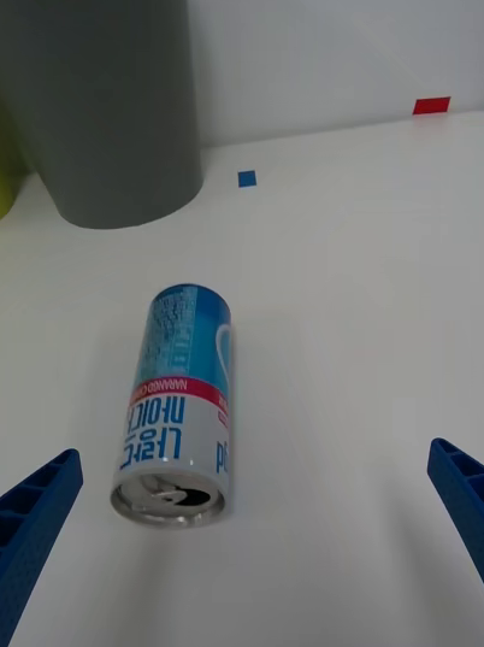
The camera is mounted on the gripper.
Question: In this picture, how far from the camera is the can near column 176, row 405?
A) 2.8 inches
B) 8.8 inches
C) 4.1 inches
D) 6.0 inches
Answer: B) 8.8 inches

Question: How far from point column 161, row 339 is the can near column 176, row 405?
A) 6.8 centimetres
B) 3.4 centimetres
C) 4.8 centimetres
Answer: C) 4.8 centimetres

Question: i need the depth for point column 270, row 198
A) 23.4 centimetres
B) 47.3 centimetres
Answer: B) 47.3 centimetres

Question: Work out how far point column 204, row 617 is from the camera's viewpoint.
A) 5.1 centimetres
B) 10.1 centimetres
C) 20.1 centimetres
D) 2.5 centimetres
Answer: C) 20.1 centimetres

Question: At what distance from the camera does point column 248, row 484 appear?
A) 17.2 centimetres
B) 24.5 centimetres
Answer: B) 24.5 centimetres

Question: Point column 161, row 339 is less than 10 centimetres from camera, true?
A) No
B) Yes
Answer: A) No

